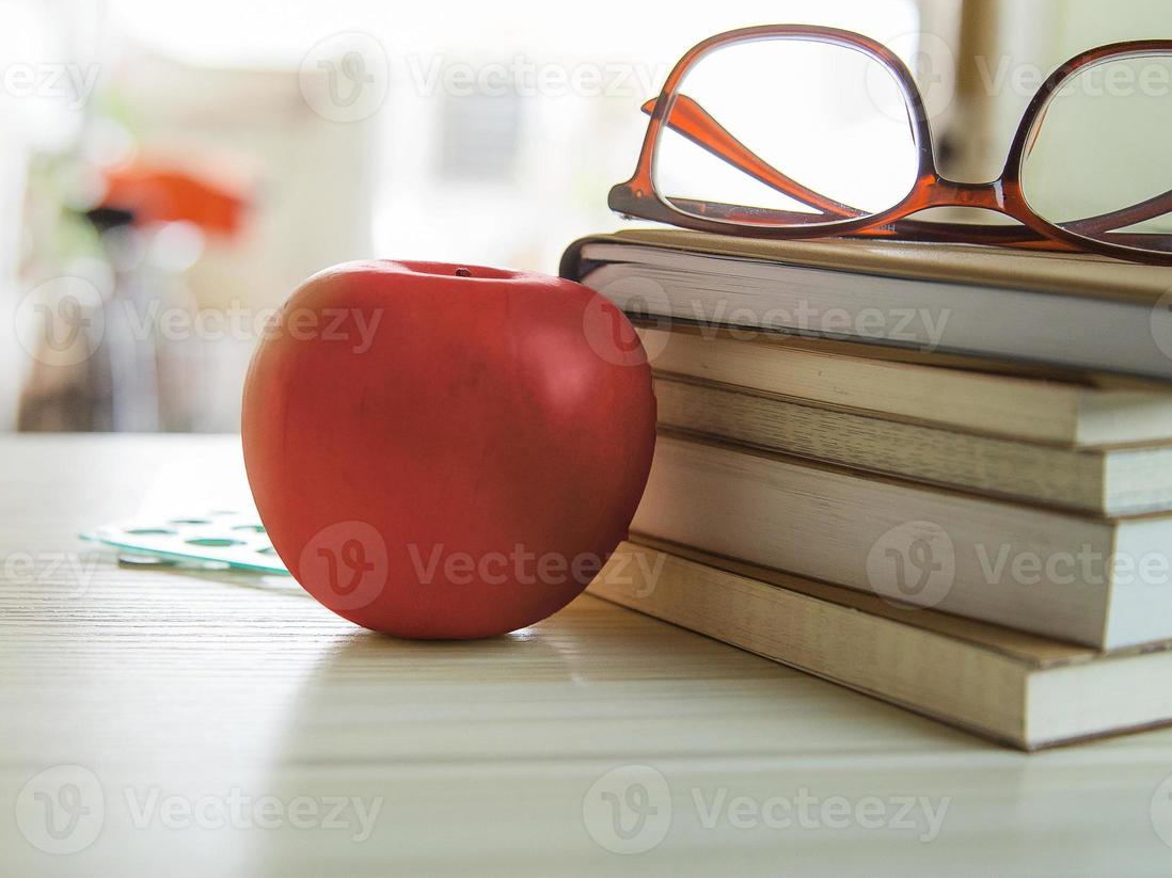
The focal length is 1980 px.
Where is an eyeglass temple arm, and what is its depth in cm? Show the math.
Position in the image: (741, 157)
Edges: (648, 100), (861, 216)
Span in the image = √((861 - 648)² + (216 - 100)²) = 243 px
Actual span ≈ 5.2 cm
Distance = focal length × actual span / span in the image = 1980 × 5.2 / 243 = 42.4 cm
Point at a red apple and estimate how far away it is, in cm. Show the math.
Position in the image: (447, 443)
Edges: (243, 443), (651, 443)
Span in the image = 651 - 243 = 408 px
Actual span ≈ 7.2 cm
Distance = focal length × actual span / span in the image = 1980 × 7.2 / 408 = 34.9 cm
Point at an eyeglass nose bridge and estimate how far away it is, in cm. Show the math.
Position in the image: (959, 196)
Edges: (908, 195), (1015, 202)
Span in the image = √((1015 - 908)² + (202 - 195)²) = 107 px
Actual span ≈ 2.1 cm
Distance = focal length × actual span / span in the image = 1980 × 2.1 / 107 = 38.9 cm
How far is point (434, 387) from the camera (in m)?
0.339
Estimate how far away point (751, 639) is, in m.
0.358
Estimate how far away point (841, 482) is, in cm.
34.8
